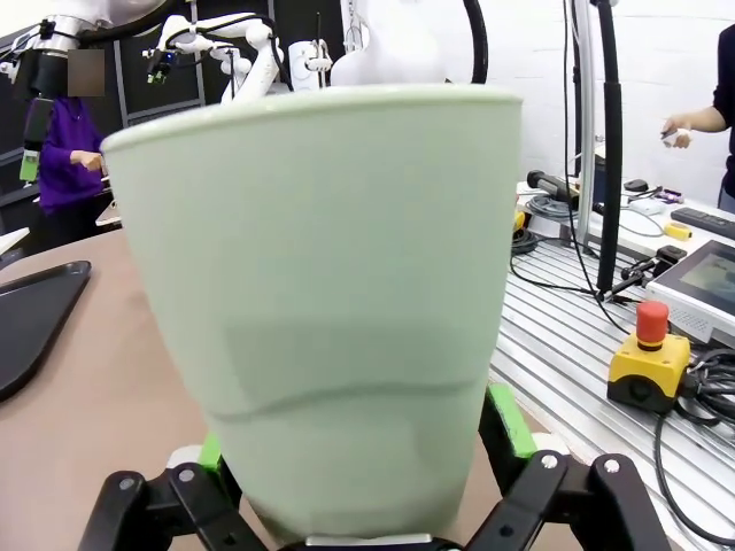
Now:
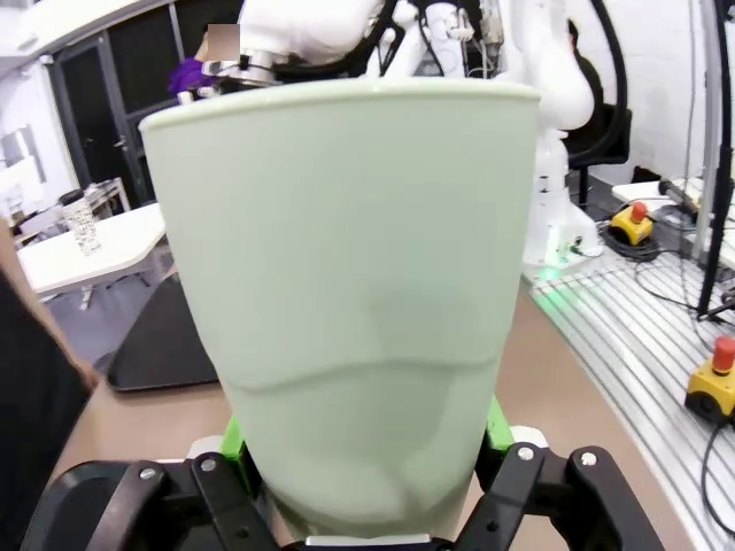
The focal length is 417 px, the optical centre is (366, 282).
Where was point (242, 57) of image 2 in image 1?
[46, 24]
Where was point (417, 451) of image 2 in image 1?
moved
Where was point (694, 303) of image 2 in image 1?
[586, 286]
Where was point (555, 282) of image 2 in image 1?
hidden
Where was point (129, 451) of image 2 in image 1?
out of view
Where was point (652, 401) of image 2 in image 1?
[563, 399]
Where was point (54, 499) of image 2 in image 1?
out of view
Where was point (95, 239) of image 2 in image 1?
out of view
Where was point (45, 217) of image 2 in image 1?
out of view
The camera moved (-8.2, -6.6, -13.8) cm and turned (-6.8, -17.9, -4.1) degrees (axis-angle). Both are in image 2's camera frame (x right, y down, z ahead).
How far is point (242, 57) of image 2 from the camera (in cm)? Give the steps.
Same point in image 1: (46, 24)
Lens distortion: too large to triangulate
Estimated depth ≈ 53.2 cm
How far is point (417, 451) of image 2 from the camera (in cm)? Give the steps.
Same point in image 1: it moved, so can't triangulate
Estimated depth ≈ 8.9 cm
